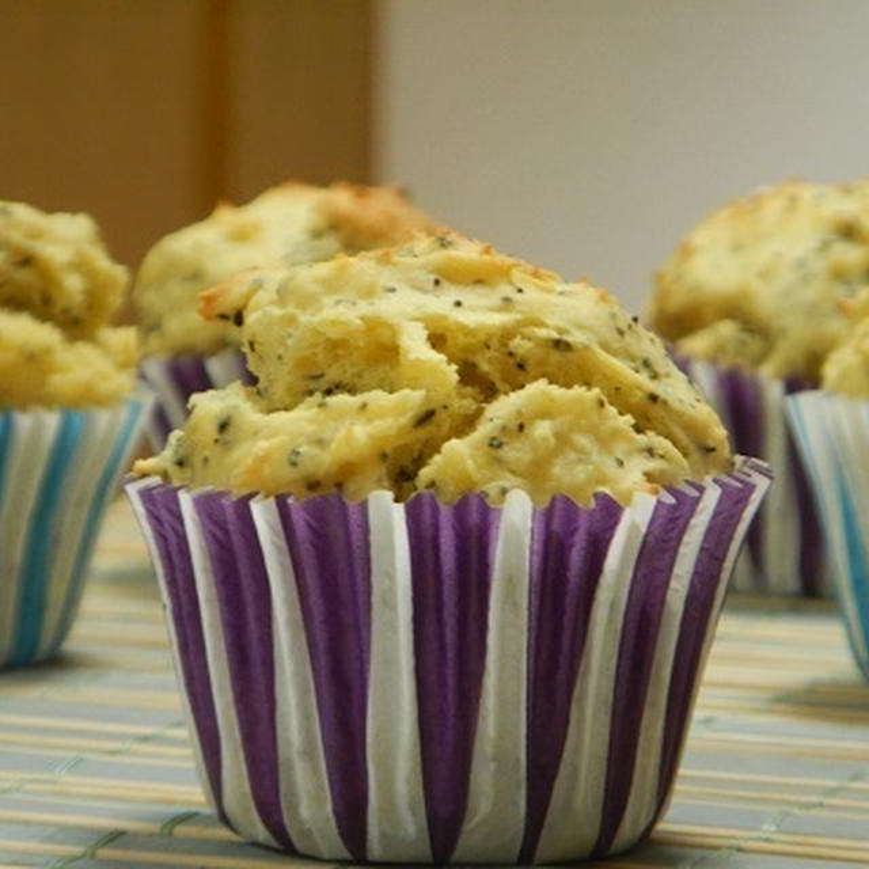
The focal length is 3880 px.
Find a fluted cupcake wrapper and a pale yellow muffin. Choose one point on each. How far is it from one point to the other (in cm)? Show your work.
Fluted cupcake wrapper: at (441, 661), depth ≈ 40.0 cm
Pale yellow muffin: at (441, 386), depth ≈ 41.1 cm
Difference across the image ≈ 2.9 cm
Depth difference = 41.1 − 40.0 = 1.1 cm
Total distance = √(difference across the image² + depth difference²) = √(2.9² + 1.1²) = 3.1 cm
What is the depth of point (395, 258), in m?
0.43
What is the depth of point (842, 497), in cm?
51.4
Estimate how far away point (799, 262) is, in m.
0.59
